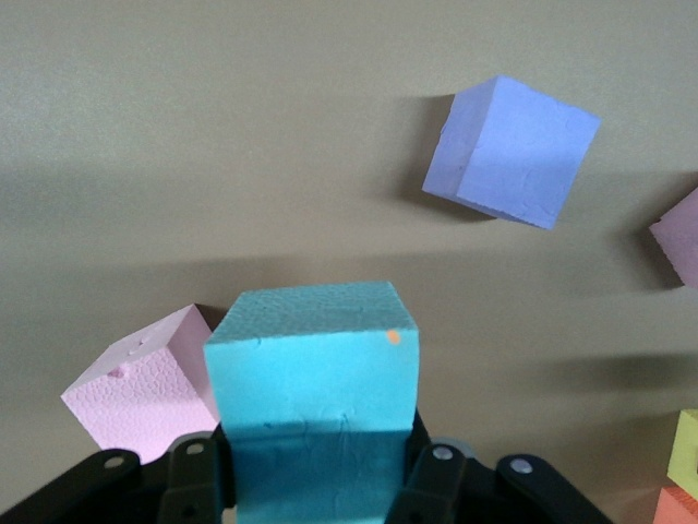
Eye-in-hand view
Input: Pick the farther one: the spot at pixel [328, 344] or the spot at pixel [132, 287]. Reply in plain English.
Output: The spot at pixel [132, 287], I'd say.
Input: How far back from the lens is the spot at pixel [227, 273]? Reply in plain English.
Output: About 26.9 centimeters.
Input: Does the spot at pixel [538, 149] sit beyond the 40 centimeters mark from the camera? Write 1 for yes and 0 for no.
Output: 0
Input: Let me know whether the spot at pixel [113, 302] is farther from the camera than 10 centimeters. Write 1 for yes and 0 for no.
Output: 1
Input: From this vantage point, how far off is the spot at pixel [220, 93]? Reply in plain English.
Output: It's about 24.3 centimeters away.
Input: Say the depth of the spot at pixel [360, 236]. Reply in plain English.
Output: Depth: 27.4 centimeters.
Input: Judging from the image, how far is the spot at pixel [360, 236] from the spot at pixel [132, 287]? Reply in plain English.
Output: About 14.7 centimeters.
